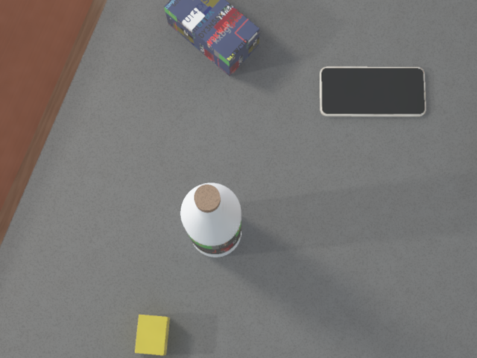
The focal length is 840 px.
Which is closer: the bottle located at (x=212, y=219), the spot at pixel (x=148, y=179)? bottle located at (x=212, y=219)
What distance separates the phone located at (x=373, y=92) from the camera? (in metres) Digits only. 1.27
Does the block located at (x=152, y=335) sit beyond the 0.5 meters mark from the camera? Yes or no? yes
What's the 3D distance the spot at pixel (x=181, y=301) to the box located at (x=215, y=30)? (in metres) Digits only. 0.40
need distance the bottle located at (x=212, y=219) to the block located at (x=152, y=335)
(in metres) Digits only. 0.25
Give me the range from the camera to the box located at (x=215, y=30). (in metres) Digits only. 1.22
